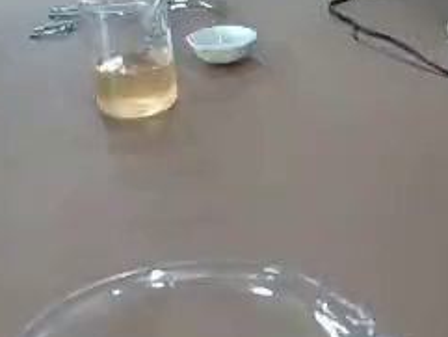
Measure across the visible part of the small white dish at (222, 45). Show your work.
True size: about 6.4 cm
Edges: (190, 45), (253, 45)
Size in the image = 253 - 190 = 63 px
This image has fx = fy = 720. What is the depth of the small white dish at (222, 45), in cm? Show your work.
Distance = focal length * true size / size in the image = 720 * 6.4 / 63 = 73.1 cm
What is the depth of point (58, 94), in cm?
66.8
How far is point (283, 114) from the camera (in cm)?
58.7
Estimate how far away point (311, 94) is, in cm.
62.4
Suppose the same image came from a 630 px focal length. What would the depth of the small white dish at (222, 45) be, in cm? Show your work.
Distance = focal length * true size / size in the image = 630 * 6.4 / 63 = 64.0 cm
